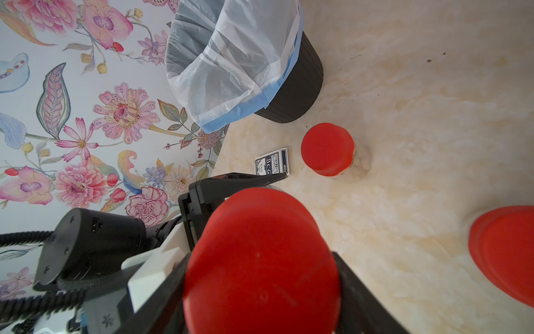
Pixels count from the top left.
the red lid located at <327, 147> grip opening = 7.2 cm.
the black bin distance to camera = 39.1 cm.
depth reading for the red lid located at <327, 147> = 25.8 cm.
